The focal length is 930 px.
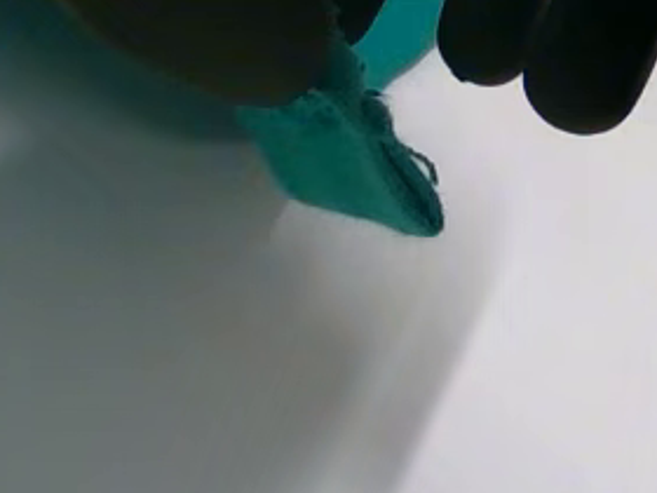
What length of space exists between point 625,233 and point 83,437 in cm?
22.5

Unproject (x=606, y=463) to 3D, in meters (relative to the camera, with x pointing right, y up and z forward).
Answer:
(0.076, -0.059, 0.252)

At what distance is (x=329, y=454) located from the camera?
199 mm

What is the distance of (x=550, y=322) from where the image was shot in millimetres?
271

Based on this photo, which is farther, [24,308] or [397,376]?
[397,376]

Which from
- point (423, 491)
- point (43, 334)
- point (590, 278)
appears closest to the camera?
point (43, 334)

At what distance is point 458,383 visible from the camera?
23.3 centimetres

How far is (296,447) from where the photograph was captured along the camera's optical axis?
195 mm

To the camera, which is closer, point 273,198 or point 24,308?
point 24,308

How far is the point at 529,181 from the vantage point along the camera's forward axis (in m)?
0.310

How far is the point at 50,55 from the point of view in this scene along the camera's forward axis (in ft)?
0.670

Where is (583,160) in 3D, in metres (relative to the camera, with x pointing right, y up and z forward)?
(0.097, 0.032, 0.344)

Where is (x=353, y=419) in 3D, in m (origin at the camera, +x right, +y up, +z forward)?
(0.006, -0.037, 0.207)

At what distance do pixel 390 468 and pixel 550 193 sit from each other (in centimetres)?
14.1

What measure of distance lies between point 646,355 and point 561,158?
81 millimetres

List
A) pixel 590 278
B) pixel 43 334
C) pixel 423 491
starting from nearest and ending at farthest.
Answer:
pixel 43 334 → pixel 423 491 → pixel 590 278

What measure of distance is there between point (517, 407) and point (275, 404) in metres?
0.075

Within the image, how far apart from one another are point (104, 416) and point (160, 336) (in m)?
0.020

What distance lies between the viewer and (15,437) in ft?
0.539

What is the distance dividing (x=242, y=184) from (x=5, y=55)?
0.190 ft

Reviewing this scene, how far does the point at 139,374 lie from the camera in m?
0.182

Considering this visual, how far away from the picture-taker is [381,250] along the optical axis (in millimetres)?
242
